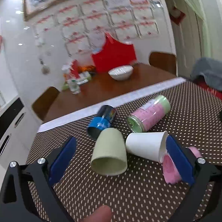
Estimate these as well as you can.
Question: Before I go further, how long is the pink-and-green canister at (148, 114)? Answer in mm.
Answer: about 144 millimetres

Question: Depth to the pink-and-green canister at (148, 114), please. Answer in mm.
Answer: about 306 millimetres

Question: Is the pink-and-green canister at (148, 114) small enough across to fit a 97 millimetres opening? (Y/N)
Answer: Y

